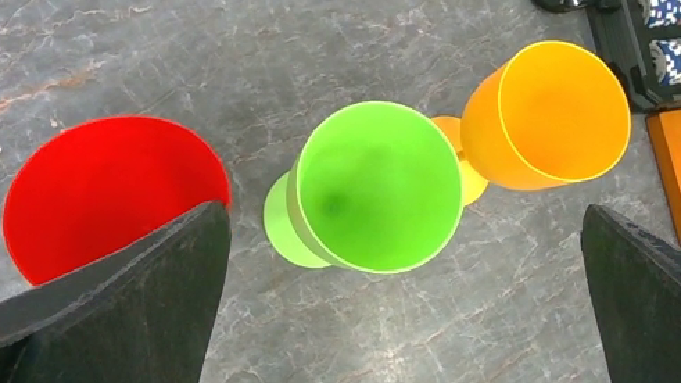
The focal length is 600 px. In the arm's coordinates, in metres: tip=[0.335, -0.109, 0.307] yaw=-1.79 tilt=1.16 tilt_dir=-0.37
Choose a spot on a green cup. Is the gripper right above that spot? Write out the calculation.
Green cup: pixel (364, 207)
Where the gripper would land: (274, 270)
Offset right in the picture ≈ 0.045 m
Offset up in the picture ≈ 0.036 m
Picture right, in the arm's axes = (cos(yaw), sin(yaw)) = (cos(-1.79), sin(-1.79)) = (-0.217, -0.976)
Picture up, in the arm's axes = (-sin(yaw), cos(yaw)) = (0.976, -0.217)
Move = offset right × picture right + offset up × picture up = 0.045 × (-0.217, -0.976) + 0.036 × (0.976, -0.217) = (0.025, -0.052) m
Target = tip + move = (0.335, -0.109) + (0.025, -0.052) = (0.360, -0.161) m
Length of the move = √(0.025² + (-0.052)²) = 0.058 m
Lined up (within 0.02 m)? 0.058 ≥ 0.02, so no
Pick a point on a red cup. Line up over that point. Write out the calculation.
Red cup: pixel (126, 169)
Where the gripper would land: (274, 270)
Offset right in the picture ≈ -0.084 m
Offset up in the picture ≈ 0.038 m
Picture right, in the arm's axes = (cos(yaw), sin(yaw)) = (cos(-1.79), sin(-1.79)) = (-0.217, -0.976)
Picture up, in the arm's axes = (-sin(yaw), cos(yaw)) = (0.976, -0.217)
Move = offset right × picture right + offset up × picture up = -0.084 × (-0.217, -0.976) + 0.038 × (0.976, -0.217) = (0.055, 0.074) m
Target = tip + move = (0.335, -0.109) + (0.055, 0.074) = (0.390, -0.035) m
Length of the move = √(0.055² + 0.074²) = 0.092 m
Lined up already (within 0.02 m)? 0.092 ≥ 0.02, so no
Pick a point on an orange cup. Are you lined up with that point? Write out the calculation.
Orange cup: pixel (538, 138)
Where the gripper would land: (274, 270)
Offset right in the picture ≈ 0.159 m
Offset up in the picture ≈ 0.085 m
Picture right, in the arm's axes = (cos(yaw), sin(yaw)) = (cos(-1.79), sin(-1.79)) = (-0.217, -0.976)
Picture up, in the arm's axes = (-sin(yaw), cos(yaw)) = (0.976, -0.217)
Move = offset right × picture right + offset up × picture up = 0.159 × (-0.217, -0.976) + 0.085 × (0.976, -0.217) = (0.048, -0.174) m
Target = tip + move = (0.335, -0.109) + (0.048, -0.174) = (0.383, -0.283) m
Length of the move = √(0.048² + (-0.174)²) = 0.180 m
Lined up (within 0.02 m)? 0.180 ≥ 0.02, so no
